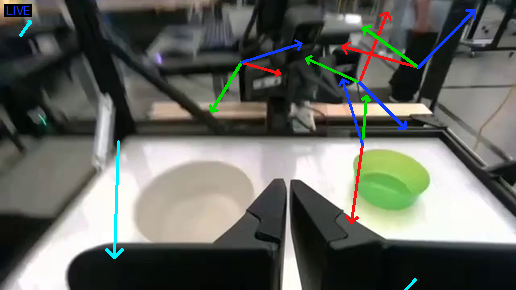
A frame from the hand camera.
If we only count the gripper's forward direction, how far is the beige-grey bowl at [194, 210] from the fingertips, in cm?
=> The beige-grey bowl at [194, 210] is 25.0 cm ahead.
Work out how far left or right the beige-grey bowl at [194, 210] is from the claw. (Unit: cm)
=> 11.0 cm to the left or so.
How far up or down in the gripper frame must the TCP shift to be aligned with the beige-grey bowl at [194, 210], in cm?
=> Nudge it 18.2 cm down.
